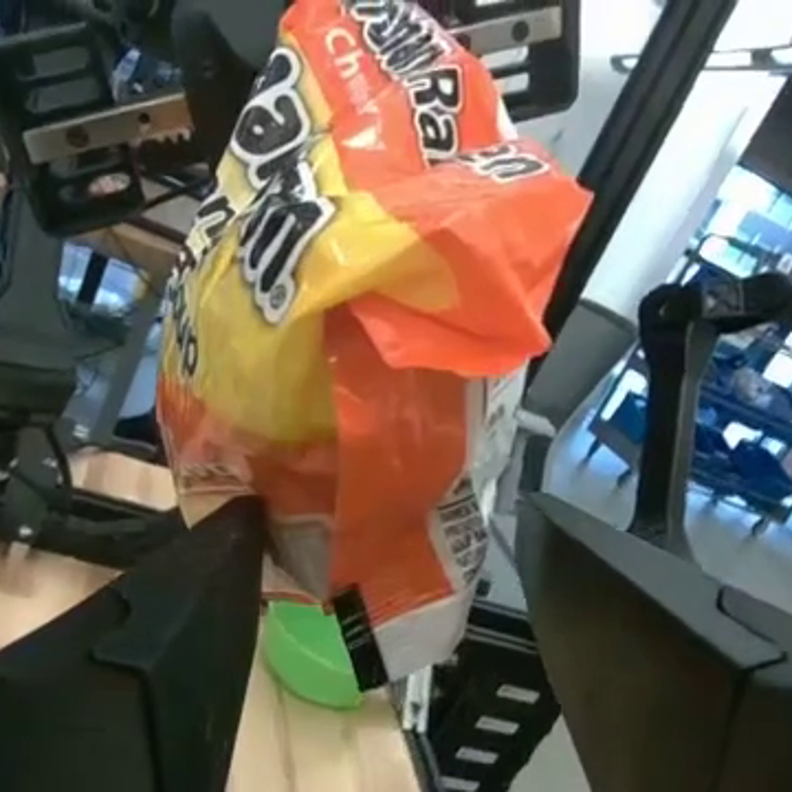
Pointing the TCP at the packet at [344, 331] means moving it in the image up.
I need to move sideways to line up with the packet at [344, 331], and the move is 0.009 m to the left.
